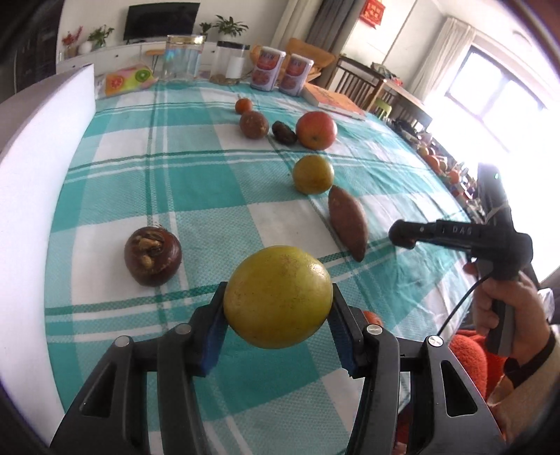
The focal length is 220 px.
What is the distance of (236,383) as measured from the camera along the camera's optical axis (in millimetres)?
120

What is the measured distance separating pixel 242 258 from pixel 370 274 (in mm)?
137

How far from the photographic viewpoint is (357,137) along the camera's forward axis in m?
0.465

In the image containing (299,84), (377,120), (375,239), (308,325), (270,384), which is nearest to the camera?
(308,325)

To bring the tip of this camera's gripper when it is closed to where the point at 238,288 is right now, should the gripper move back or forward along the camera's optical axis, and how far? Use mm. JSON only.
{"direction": "back", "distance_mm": 40}

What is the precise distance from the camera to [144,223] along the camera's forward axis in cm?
16.7

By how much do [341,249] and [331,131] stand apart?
195 mm

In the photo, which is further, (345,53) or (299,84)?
(345,53)

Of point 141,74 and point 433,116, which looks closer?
point 141,74

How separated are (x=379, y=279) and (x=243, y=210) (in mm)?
164

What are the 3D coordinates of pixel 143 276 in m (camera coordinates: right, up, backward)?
(-0.093, -0.031, -0.127)

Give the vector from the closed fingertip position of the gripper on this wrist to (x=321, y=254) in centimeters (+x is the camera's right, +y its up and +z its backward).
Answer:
(4.4, 1.2, -8.0)

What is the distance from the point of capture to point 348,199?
8.85 inches

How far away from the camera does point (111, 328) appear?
10.9 centimetres

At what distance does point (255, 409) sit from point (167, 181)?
0.224 metres

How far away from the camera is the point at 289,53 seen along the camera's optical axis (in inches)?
70.65

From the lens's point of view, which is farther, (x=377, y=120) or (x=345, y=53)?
(x=345, y=53)

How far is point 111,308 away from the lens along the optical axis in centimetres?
11.7

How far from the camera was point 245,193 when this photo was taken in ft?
0.751

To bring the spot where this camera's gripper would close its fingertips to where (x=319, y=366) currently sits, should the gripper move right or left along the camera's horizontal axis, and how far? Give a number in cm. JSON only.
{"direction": "right", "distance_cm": 3.3}

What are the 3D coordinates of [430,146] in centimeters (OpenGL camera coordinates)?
(85.9, 47.8, -91.6)

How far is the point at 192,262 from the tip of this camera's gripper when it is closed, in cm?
7.7

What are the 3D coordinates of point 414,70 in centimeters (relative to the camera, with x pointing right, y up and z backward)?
(212.4, 249.5, -211.6)

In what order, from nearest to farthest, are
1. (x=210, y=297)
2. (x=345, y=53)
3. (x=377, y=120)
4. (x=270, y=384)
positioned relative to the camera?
(x=270, y=384) → (x=210, y=297) → (x=377, y=120) → (x=345, y=53)

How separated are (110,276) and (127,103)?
347 millimetres

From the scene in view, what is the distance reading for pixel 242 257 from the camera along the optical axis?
183mm

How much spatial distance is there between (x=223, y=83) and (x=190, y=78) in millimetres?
84
